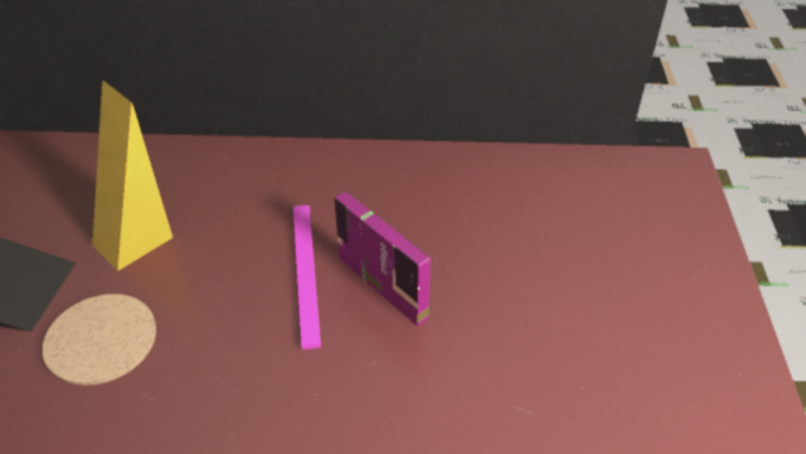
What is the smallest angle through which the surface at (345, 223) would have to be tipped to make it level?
90°.

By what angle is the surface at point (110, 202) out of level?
69°.

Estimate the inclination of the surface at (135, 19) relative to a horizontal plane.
90°.

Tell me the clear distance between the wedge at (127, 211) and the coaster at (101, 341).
32 mm.

